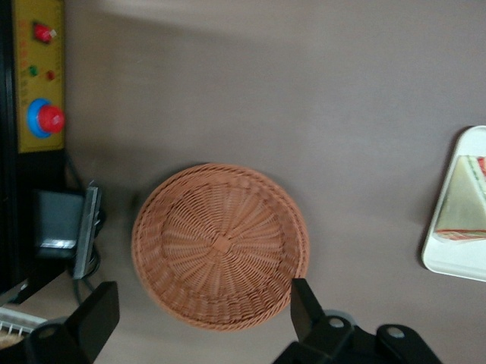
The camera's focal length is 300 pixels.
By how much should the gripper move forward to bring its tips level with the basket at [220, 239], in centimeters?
34.6
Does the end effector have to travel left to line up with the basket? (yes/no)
Yes.
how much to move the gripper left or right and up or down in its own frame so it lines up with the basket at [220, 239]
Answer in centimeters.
left 2.9, then down 10.1
